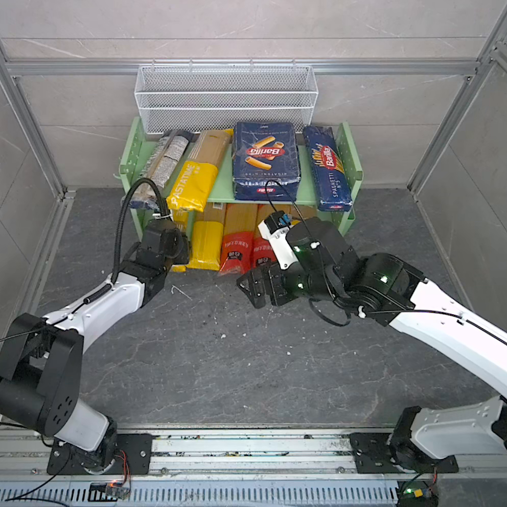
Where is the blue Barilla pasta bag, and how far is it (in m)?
(265, 156), 0.827 m
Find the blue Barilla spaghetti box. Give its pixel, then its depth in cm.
(328, 170), 83.2 cm
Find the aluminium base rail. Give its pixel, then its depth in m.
(310, 449), 0.765 m
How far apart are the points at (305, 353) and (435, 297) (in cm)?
48.5
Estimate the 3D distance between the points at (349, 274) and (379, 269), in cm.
4.1
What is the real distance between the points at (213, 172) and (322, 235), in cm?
41.4
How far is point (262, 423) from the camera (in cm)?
79.7
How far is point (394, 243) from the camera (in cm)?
110.1
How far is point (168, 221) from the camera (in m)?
0.778
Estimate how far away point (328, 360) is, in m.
0.876
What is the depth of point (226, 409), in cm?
80.9
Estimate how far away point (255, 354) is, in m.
0.886
